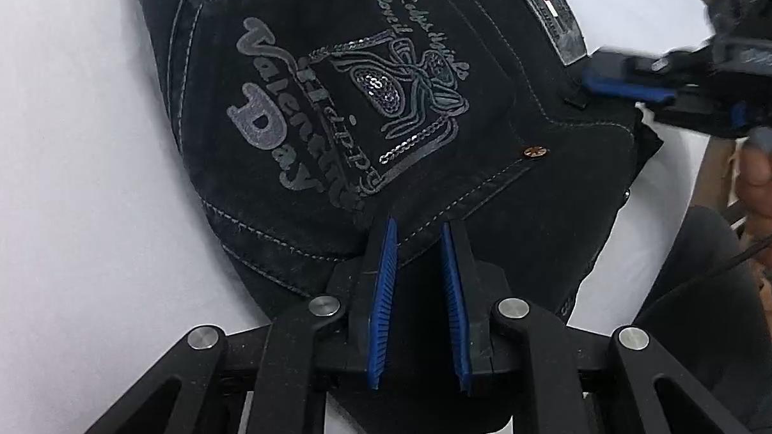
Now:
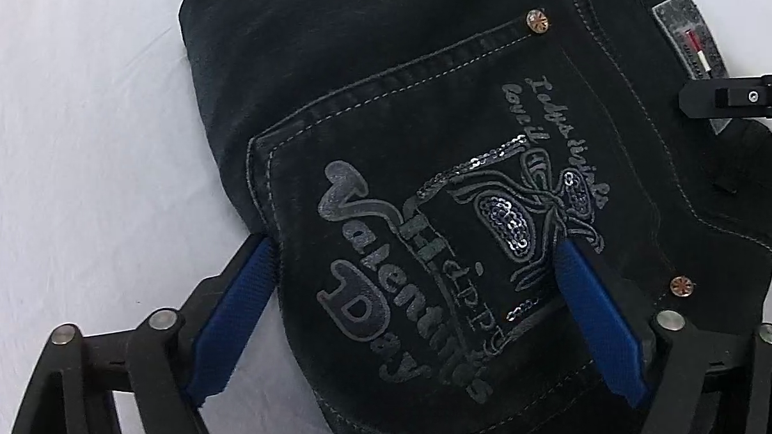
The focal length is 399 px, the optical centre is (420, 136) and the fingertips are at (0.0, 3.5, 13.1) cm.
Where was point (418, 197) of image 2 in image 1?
[308, 58]
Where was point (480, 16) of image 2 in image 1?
out of view
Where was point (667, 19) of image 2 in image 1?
out of view
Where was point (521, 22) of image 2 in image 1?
out of view
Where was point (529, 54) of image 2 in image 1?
out of view
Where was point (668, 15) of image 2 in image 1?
out of view
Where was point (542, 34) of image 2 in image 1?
out of view
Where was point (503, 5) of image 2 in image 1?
out of view
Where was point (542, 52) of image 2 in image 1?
out of view
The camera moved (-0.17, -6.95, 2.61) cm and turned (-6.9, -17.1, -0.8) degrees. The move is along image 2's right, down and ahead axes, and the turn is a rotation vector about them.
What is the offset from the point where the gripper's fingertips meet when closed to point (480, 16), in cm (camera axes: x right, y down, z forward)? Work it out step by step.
In image 1: out of view, so can't triangulate
Depth by eye ≈ 14.3 cm
Right of the camera ≈ 2.3 cm
Down from the camera ≈ -4.5 cm
Offset = (right, down, depth) − fingertips = (2.3, -4.5, 14.3) − (0.0, 3.5, 13.1) = (2.3, -8.0, 1.2) cm
Between the fingers? no
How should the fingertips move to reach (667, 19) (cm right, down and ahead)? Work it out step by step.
In image 1: out of view, so can't triangulate
Depth by eye ≈ 17.0 cm
Right of the camera ≈ 12.7 cm
Down from the camera ≈ -6.0 cm
Offset = (right, down, depth) − fingertips = (12.7, -6.0, 17.0) − (0.0, 3.5, 13.1) = (12.7, -9.5, 3.9) cm
Between the fingers? no
